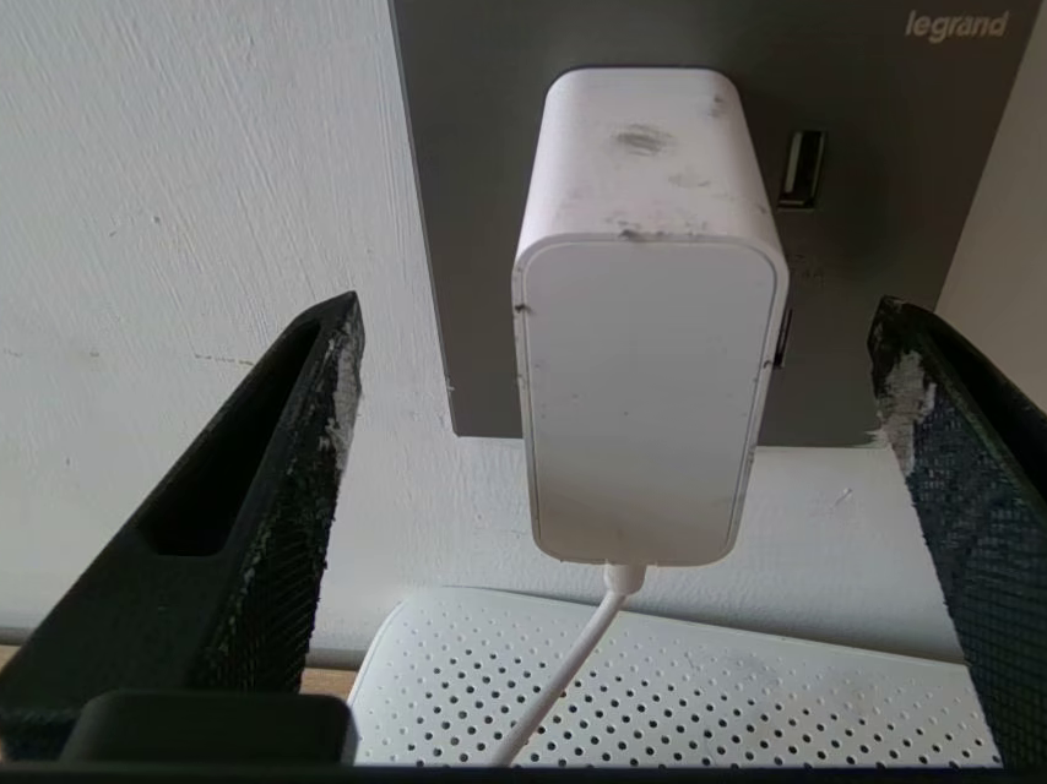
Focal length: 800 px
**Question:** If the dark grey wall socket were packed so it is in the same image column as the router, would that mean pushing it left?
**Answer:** no

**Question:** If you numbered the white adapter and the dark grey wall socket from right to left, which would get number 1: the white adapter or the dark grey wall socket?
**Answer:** the white adapter

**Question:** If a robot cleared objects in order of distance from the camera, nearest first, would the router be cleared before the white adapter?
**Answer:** no

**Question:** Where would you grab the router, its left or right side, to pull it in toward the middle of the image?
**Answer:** left

